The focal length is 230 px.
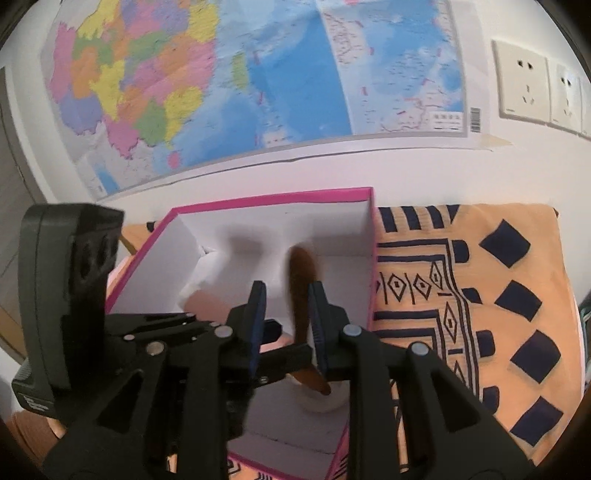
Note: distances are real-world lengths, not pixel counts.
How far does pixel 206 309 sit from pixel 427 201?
30.2cm

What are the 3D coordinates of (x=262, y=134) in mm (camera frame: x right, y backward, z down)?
(-29, -254, -117)

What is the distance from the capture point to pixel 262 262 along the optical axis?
327mm

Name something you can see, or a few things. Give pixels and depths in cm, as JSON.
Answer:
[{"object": "pink-rimmed white cardboard box", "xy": [255, 201], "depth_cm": 26.2}]

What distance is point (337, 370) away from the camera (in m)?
0.066

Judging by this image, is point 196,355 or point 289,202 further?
point 289,202

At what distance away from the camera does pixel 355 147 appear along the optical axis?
231 millimetres

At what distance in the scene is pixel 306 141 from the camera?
0.245 meters

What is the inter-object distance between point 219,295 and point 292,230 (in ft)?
0.466

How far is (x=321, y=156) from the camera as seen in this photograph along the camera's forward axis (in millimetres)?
253

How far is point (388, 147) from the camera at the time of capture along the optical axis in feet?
0.712

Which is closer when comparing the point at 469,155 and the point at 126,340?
the point at 126,340

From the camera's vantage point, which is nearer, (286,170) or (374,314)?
(374,314)

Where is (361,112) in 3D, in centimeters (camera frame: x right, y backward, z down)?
(7.6, -20.1, -12.3)

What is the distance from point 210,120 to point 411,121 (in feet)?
0.785

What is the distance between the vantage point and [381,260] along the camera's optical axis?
27.1 centimetres

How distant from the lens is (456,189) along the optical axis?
213 mm

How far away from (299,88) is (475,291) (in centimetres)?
30.0
